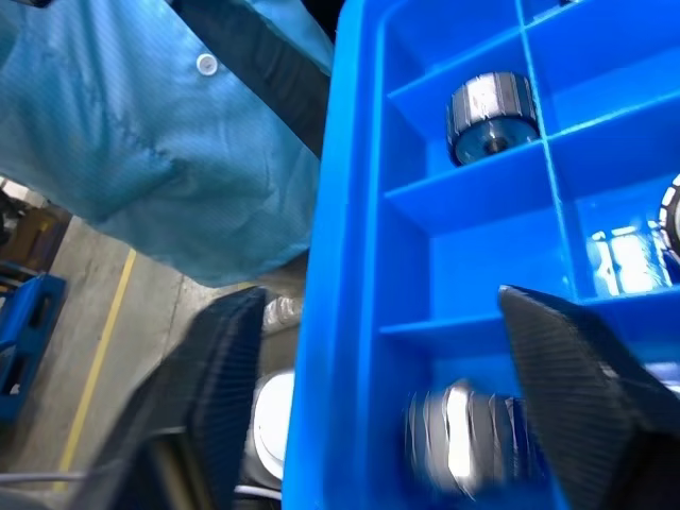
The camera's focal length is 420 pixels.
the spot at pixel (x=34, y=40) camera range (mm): 302
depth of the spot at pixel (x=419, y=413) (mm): 122
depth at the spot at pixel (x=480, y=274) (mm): 155
